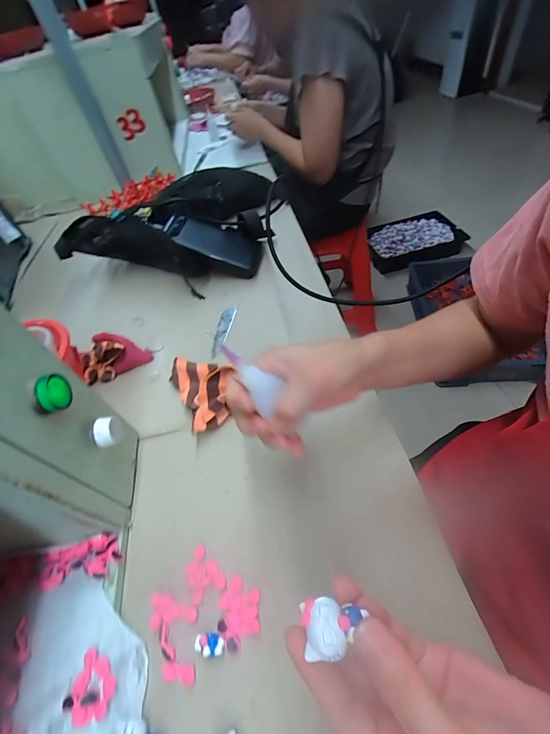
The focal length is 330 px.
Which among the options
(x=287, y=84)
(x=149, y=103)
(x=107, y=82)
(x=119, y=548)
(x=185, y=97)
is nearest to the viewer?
(x=119, y=548)

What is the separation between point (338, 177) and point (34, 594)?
3.255 feet

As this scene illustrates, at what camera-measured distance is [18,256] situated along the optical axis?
0.682 metres

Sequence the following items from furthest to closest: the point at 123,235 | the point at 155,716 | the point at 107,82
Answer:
the point at 107,82, the point at 123,235, the point at 155,716

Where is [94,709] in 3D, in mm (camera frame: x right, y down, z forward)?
(-123, 234, 223)

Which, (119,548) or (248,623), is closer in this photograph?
(248,623)

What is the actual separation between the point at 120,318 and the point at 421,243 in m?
1.509

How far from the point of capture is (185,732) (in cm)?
22.0

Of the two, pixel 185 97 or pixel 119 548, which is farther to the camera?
pixel 185 97

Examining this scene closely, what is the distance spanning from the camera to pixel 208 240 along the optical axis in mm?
516

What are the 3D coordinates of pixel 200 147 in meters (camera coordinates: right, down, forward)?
(-0.228, -0.670, 0.999)

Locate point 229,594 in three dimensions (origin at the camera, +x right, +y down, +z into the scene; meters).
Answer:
(-0.036, 0.182, 0.261)

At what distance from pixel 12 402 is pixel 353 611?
0.793ft

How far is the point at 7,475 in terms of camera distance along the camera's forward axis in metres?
0.201

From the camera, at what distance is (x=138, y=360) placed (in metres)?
0.445

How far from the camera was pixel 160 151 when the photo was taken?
87.4cm

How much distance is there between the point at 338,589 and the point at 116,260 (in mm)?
644

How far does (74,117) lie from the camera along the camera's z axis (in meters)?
0.732

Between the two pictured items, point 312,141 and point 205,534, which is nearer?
point 205,534

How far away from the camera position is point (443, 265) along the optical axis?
1534mm

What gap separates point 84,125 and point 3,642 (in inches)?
37.34

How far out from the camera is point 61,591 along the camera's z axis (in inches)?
10.54

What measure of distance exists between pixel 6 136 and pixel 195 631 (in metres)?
1.128
